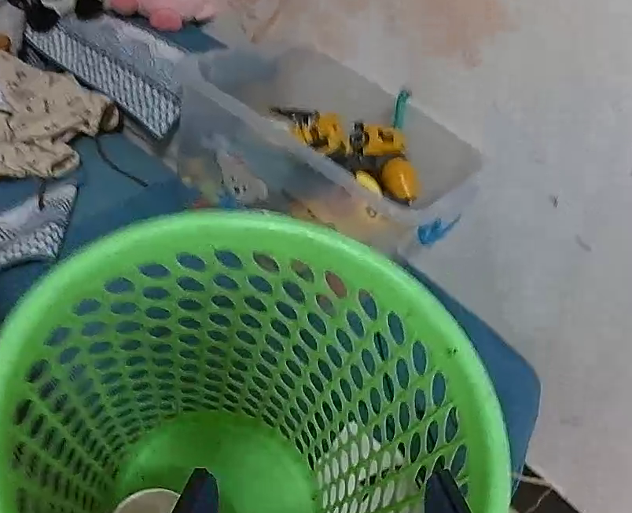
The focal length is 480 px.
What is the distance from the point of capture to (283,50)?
0.878 m

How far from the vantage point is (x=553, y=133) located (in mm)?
681

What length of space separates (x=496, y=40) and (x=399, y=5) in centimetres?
17.2

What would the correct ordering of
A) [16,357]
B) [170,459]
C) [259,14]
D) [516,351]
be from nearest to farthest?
[16,357], [170,459], [516,351], [259,14]

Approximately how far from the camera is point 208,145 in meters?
0.705

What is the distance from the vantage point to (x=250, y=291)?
31.6cm

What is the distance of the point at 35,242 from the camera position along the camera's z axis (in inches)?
24.33

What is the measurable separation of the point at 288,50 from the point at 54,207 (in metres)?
0.507

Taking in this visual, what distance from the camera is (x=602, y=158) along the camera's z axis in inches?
25.48

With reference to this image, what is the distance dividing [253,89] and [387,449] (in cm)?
71.4

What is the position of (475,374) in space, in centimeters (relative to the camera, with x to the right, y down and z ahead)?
(9.0, 6.4, 25.6)

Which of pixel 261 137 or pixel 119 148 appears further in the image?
pixel 119 148

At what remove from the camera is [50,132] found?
785 millimetres

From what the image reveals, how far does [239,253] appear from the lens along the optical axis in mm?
291

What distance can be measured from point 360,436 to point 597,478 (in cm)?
80.6

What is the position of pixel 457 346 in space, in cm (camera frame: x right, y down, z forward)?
(8.1, 5.0, 26.5)

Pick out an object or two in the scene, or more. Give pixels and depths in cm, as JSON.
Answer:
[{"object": "green basket", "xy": [234, 453], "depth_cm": 42.1}]

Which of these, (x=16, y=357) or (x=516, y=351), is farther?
(x=516, y=351)
